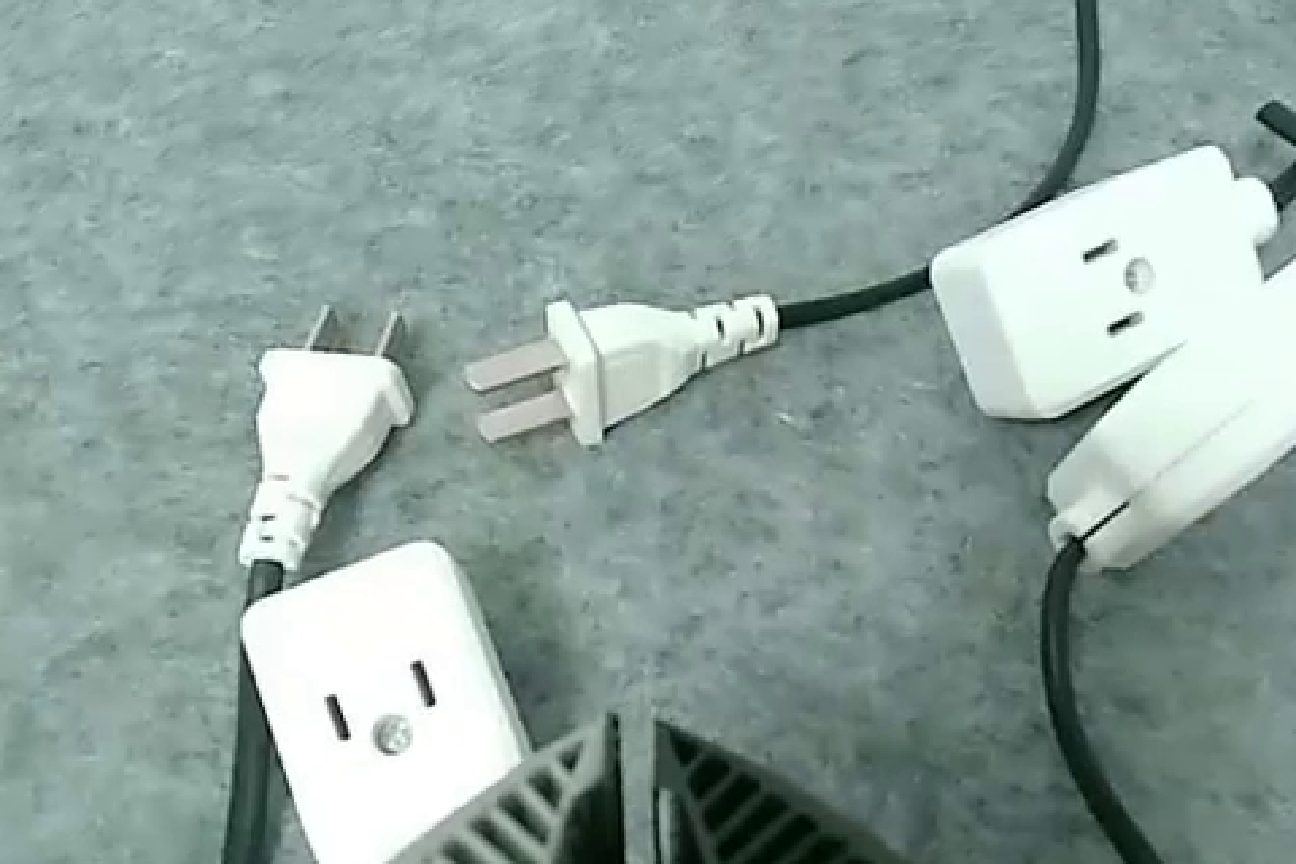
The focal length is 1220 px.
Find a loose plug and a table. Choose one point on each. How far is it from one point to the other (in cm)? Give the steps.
Loose plug: at (603, 365), depth: about 19.4 cm
Table: at (787, 600), depth: about 19.4 cm
Offset in the image plane: about 4.8 cm
Depth offset = 19.4 - 19.4 = 0.0 cm
Distance = sqrt(offset in the image plane^2 + depth offset^2) = sqrt(4.8^2 + 0.0^2) = 4.8 cm
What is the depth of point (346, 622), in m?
0.166
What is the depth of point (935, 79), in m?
0.245
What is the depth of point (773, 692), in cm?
18.7
